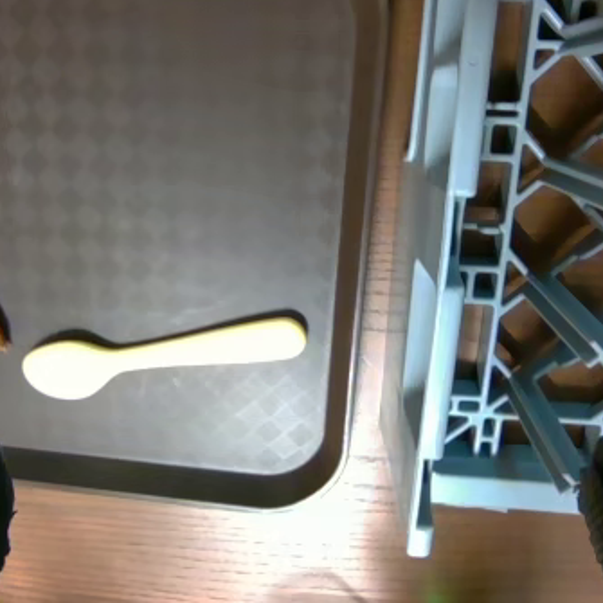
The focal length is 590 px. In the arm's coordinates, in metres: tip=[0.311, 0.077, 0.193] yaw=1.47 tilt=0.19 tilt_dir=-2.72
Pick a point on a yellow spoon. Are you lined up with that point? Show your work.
Yellow spoon: pixel (69, 368)
Where the gripper would land: (327, 241)
Offset right in the image ≈ -0.140 m
Offset up in the image ≈ -0.073 m
Image right, in the arm's axes = (cos(yaw), sin(yaw)) = (cos(1.47), sin(1.47)) = (0.101, 0.995)
Image up, in the arm's axes = (-sin(yaw), cos(yaw)) = (-0.995, 0.101)
Move = offset right × image right + offset up × image up = -0.140 × (0.101, 0.995) + (-0.073) × (-0.995, 0.101) = (0.058, -0.147) m
Goal = tip + move = (0.311, 0.077) + (0.058, -0.147) = (0.369, -0.070) m
Distance to move = √(0.058² + (-0.147)²) = 0.158 m
Lined up (within 0.02 m)? 0.158 ≥ 0.02, so no
